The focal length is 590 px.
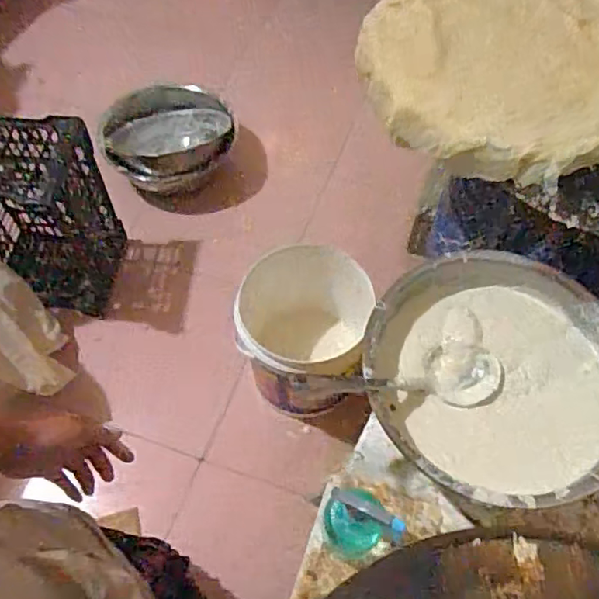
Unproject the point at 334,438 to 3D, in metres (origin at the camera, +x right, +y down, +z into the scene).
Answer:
(0.087, 0.350, 1.470)

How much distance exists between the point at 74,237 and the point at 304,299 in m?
0.636

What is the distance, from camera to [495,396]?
34.77 inches

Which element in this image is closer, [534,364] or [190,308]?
[534,364]

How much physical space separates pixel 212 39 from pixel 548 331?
1630 millimetres

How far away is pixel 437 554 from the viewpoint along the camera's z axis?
53.7 centimetres

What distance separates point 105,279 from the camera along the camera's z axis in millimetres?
1613

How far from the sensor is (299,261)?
143.5 cm

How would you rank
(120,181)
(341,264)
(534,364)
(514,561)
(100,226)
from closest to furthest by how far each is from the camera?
(514,561) → (534,364) → (341,264) → (100,226) → (120,181)

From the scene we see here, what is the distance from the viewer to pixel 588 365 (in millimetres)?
881

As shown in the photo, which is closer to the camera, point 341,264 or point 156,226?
point 341,264

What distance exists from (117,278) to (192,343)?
266mm

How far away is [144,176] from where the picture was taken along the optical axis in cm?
178.6

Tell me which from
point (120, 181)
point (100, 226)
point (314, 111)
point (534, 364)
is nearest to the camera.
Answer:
point (534, 364)

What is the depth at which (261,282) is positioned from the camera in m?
1.461

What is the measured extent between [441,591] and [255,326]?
102.2 cm

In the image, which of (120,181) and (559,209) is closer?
(559,209)

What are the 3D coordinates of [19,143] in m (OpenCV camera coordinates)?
(-0.653, -0.364, 1.415)

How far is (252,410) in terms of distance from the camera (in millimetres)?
1546

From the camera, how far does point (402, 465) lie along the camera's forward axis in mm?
867

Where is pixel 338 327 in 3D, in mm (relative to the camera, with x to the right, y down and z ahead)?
(103, 73, 1550)

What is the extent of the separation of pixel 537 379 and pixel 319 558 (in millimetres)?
418

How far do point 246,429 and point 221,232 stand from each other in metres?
0.669
